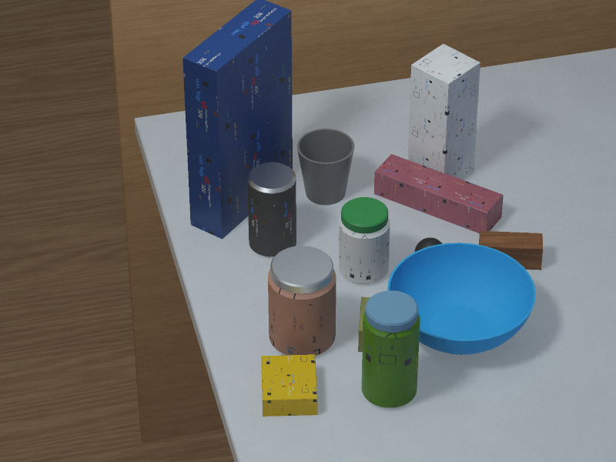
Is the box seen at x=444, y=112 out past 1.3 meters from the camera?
yep

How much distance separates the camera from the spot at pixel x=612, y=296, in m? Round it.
2.9

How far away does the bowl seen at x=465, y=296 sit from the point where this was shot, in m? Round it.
2.9

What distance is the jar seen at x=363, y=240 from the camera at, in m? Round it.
2.8

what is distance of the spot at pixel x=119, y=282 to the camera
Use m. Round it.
4.1

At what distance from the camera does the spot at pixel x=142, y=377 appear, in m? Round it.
3.7

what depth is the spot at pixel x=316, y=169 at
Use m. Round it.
3.0

